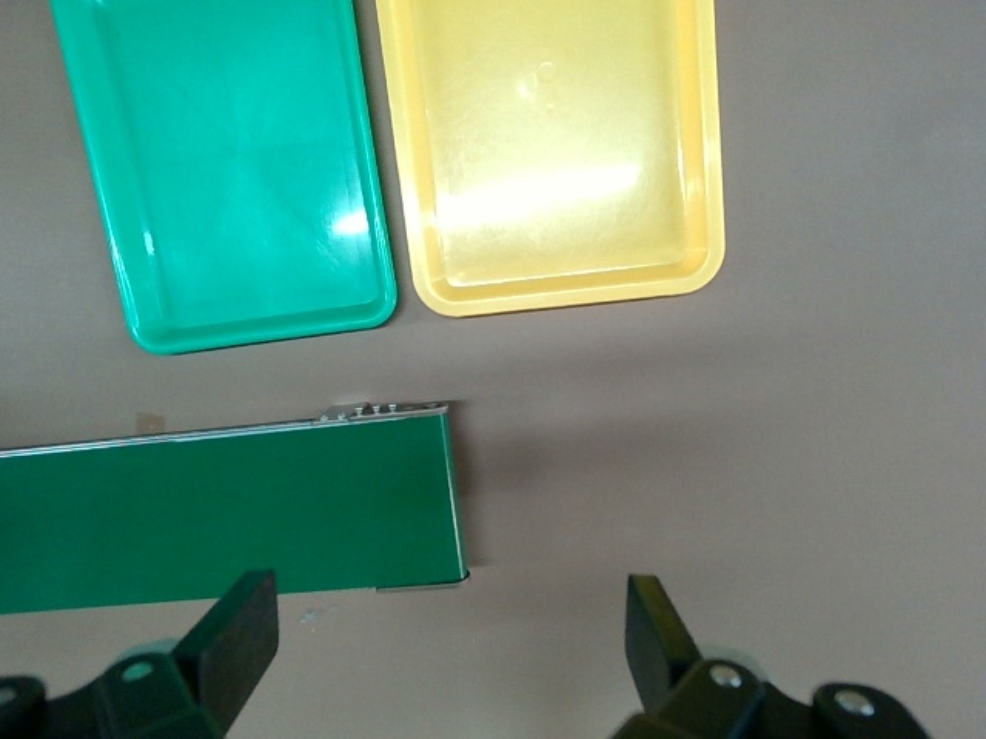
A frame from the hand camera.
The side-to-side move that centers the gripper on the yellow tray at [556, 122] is seven centimetres to the right.
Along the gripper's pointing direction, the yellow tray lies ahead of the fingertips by thirty-seven centimetres.
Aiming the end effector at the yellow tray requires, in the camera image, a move up.
